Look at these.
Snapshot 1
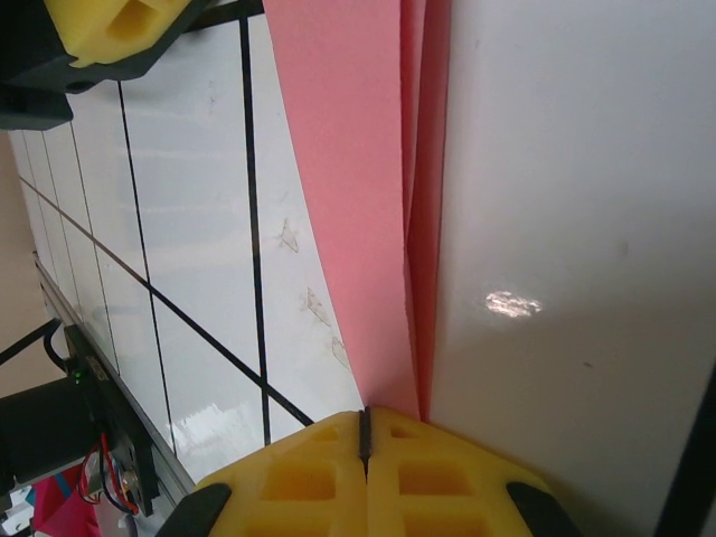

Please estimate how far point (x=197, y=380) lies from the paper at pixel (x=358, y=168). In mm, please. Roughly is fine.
138 millimeters.
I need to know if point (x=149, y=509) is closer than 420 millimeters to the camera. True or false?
True.
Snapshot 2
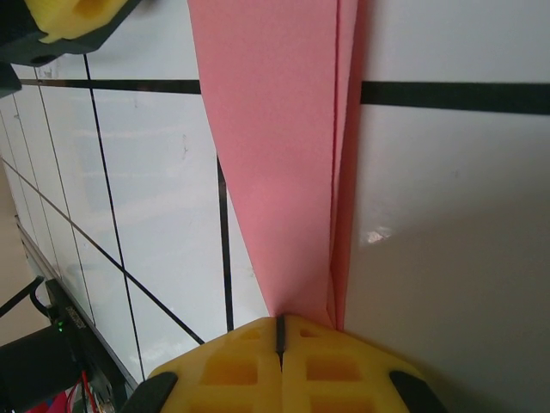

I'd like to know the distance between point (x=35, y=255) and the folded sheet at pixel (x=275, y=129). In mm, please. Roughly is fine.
536 millimeters.
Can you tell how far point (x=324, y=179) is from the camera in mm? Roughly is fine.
72 millimeters.
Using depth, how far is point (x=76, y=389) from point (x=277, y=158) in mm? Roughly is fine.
369 millimeters.
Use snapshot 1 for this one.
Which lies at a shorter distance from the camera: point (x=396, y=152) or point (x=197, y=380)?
Point (x=396, y=152).
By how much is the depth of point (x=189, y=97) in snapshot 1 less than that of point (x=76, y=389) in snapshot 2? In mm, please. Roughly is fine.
201 millimeters.
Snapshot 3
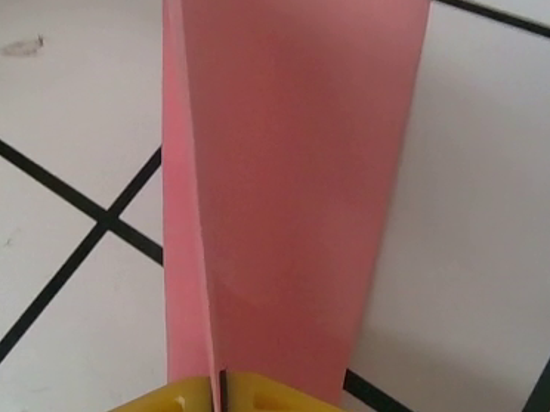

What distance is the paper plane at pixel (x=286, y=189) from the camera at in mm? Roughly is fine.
139 millimeters.
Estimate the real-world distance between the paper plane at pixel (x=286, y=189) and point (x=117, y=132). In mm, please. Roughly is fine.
51 millimeters.
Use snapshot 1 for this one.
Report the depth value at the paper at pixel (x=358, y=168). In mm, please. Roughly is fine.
79 millimeters.
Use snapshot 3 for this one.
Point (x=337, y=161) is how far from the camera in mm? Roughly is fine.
142 millimeters.
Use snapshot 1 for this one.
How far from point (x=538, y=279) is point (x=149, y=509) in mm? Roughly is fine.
326 millimeters.
